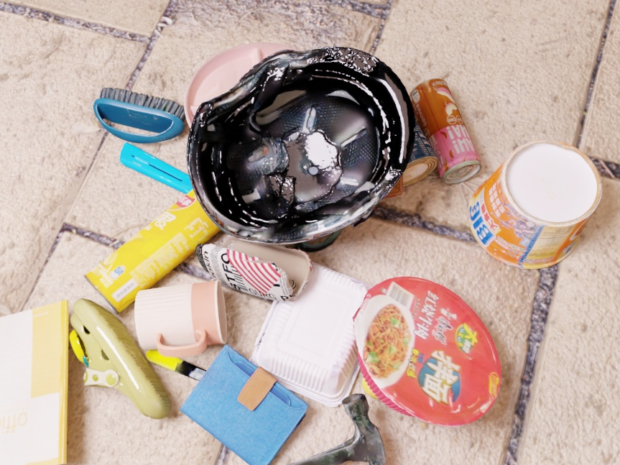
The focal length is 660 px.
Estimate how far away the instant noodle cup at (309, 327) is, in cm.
84.6
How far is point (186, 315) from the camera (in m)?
0.797
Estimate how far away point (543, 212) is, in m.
0.800
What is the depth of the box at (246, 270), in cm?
85.6
